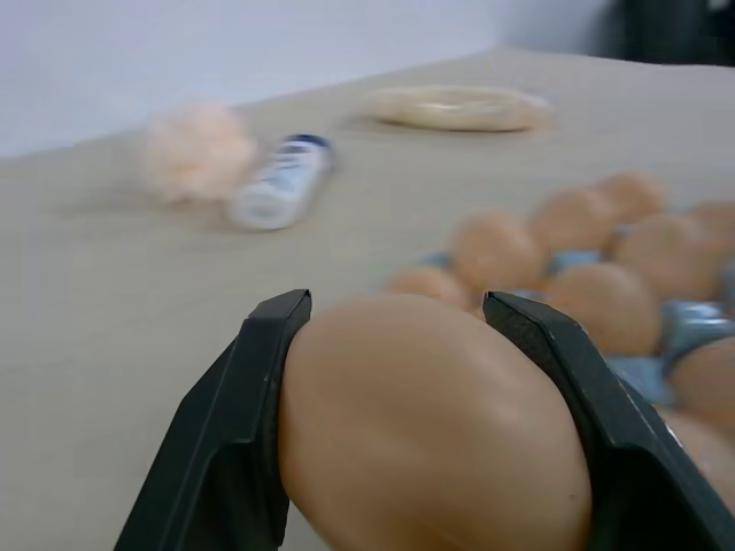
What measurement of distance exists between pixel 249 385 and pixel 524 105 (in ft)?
1.580

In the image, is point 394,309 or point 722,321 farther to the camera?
point 722,321

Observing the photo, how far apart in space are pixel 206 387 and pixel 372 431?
0.085 ft

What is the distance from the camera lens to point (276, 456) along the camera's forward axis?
0.210ft

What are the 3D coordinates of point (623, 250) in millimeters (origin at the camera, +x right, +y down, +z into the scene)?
(113, -12, 199)

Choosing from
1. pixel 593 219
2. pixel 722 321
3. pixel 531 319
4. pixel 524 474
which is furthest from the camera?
pixel 593 219

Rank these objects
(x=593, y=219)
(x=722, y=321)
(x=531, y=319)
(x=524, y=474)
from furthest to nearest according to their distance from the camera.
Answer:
1. (x=593, y=219)
2. (x=722, y=321)
3. (x=531, y=319)
4. (x=524, y=474)

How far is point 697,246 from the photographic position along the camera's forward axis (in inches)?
7.20

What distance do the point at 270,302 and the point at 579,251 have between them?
168 mm

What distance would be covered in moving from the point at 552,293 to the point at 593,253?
52 millimetres

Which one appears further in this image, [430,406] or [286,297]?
[286,297]

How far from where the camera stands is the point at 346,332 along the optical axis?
0.228 ft

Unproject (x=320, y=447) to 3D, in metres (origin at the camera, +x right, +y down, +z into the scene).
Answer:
(-0.006, 0.023, 0.061)

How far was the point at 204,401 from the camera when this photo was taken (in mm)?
64

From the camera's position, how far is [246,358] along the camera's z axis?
0.225 feet

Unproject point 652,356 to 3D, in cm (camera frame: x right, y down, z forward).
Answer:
(9.7, 2.7, 15.2)

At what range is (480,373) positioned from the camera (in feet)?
0.204

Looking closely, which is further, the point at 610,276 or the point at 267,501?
the point at 610,276

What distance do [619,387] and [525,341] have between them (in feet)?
0.057

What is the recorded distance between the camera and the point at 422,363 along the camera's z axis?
0.064 m

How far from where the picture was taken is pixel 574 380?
6.5 cm

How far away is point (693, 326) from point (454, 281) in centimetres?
8.7

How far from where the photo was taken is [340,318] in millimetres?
73
